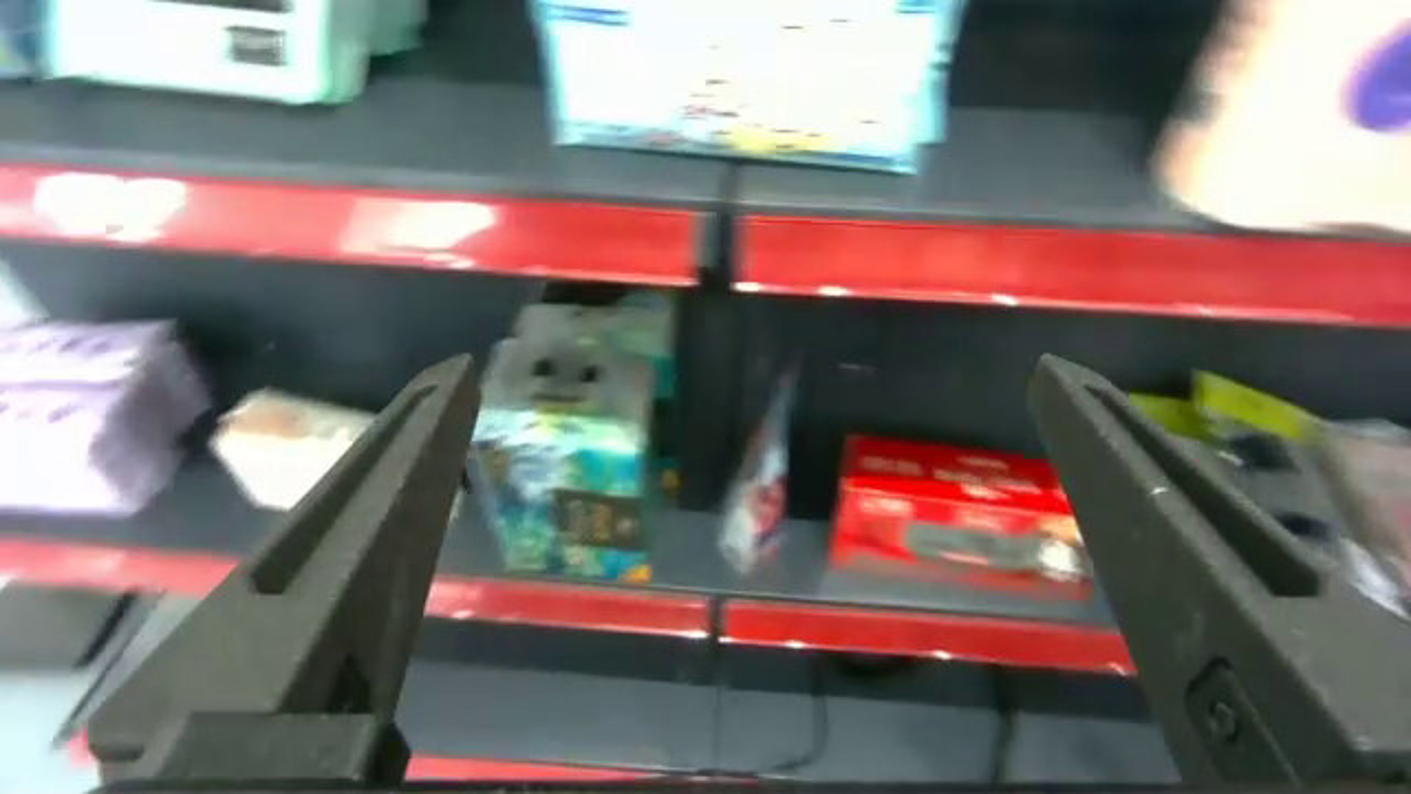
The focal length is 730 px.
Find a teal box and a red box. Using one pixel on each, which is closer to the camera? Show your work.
Teal box: at (561, 462), depth ≈ 55.1 cm
Red box: at (960, 519), depth ≈ 62.1 cm
Compare the depths: 55.1 < 62.1
Closer to the camera: teal box
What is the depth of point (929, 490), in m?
0.61
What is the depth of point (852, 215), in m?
0.38
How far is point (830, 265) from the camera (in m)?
0.38
